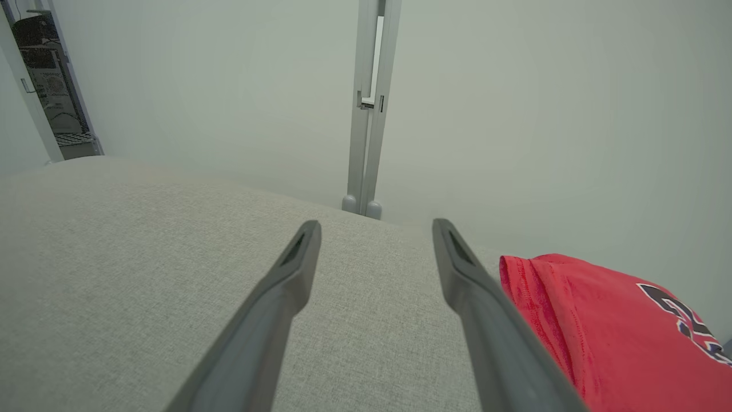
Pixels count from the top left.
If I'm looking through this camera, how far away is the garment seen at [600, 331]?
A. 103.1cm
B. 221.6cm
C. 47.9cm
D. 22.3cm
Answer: D
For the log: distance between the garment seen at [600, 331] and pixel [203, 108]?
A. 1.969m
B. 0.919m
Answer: B
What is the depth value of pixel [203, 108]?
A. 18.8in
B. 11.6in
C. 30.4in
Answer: C
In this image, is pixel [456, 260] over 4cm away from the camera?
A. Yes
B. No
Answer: A
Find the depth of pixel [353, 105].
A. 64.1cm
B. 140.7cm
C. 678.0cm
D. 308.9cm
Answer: A
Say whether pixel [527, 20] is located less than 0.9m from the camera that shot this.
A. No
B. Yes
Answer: B
